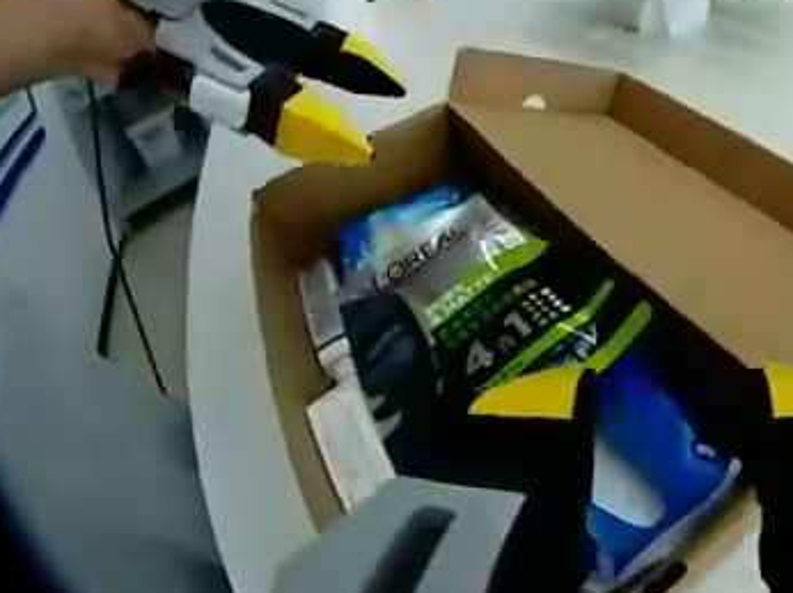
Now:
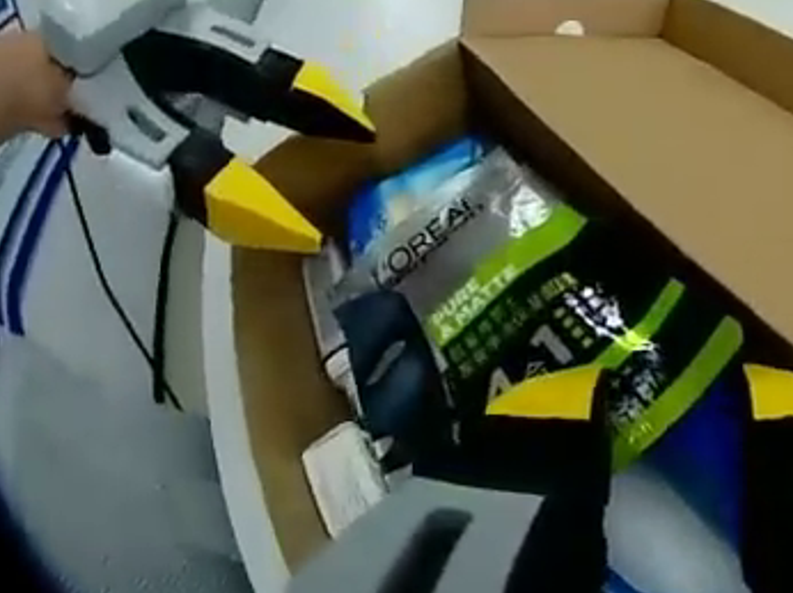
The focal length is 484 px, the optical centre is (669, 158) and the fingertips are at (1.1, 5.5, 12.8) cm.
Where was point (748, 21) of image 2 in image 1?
[680, 105]
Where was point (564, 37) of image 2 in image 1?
[531, 109]
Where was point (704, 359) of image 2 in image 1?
[623, 331]
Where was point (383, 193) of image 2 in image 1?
[373, 223]
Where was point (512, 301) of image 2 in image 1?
[489, 297]
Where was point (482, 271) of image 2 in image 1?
[466, 278]
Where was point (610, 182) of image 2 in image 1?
[568, 214]
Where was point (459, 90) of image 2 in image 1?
[444, 144]
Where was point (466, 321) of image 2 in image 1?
[452, 312]
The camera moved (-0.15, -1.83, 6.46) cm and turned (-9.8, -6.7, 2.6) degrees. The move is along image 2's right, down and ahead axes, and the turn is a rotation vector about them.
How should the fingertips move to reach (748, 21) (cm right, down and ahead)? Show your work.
Same point in image 1: (680, 105)
Lens distortion: too large to triangulate
Estimated depth ≈ 28.5 cm
Right of the camera ≈ 4.8 cm
Down from the camera ≈ -8.4 cm
Offset = (right, down, depth) − fingertips = (4.8, -8.4, 28.5) − (1.1, 5.5, 12.8) = (3.7, -13.9, 15.7) cm
Between the fingers? no
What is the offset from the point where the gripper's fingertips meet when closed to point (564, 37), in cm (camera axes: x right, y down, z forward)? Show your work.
Same point in image 1: (531, 109)
Lens distortion: too large to triangulate
Estimated depth ≈ 28.3 cm
Right of the camera ≈ -6.4 cm
Down from the camera ≈ -7.4 cm
Offset = (right, down, depth) − fingertips = (-6.4, -7.4, 28.3) − (1.1, 5.5, 12.8) = (-7.5, -12.9, 15.5) cm
Between the fingers? no
